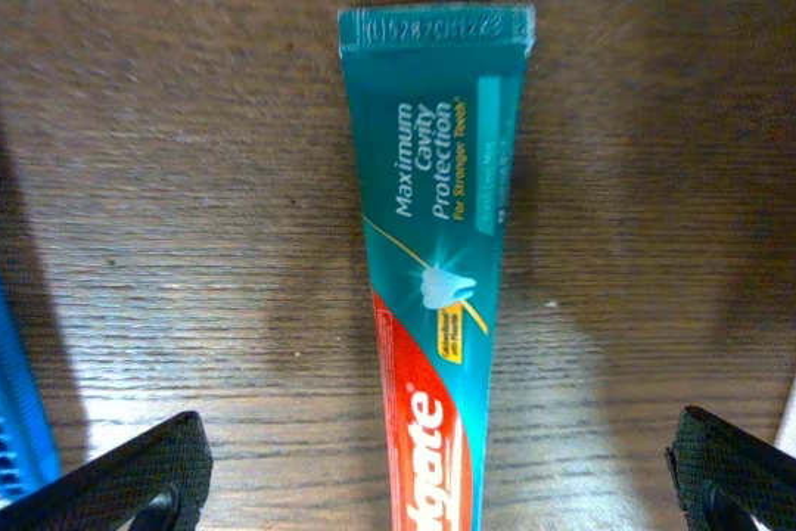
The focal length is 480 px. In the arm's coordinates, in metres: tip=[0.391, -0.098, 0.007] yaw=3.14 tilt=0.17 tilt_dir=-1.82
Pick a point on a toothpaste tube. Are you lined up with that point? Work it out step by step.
Toothpaste tube: pixel (435, 56)
Spot straight below the gripper: (441, 435)
Offset right in the image ≈ -0.001 m
Offset up in the image ≈ 0.070 m
Image right, in the arm's axes = (cos(yaw), sin(yaw)) = (cos(3.14), sin(3.14)) = (-1.000, 0.002)
Image up, in the arm's axes = (-sin(yaw), cos(yaw)) = (-0.002, -1.000)
Move = offset right · image right + offset up · image up = -0.001 · (-1.000, 0.002) + 0.070 · (-0.002, -1.000) = (0.001, -0.070) m
Goal = tip + move = (0.391, -0.098) + (0.001, -0.070) = (0.392, -0.168) m
Distance to move = √(0.001² + (-0.070)²) = 0.070 m
Lined up (within 0.02 m)? 0.070 ≥ 0.02, so no
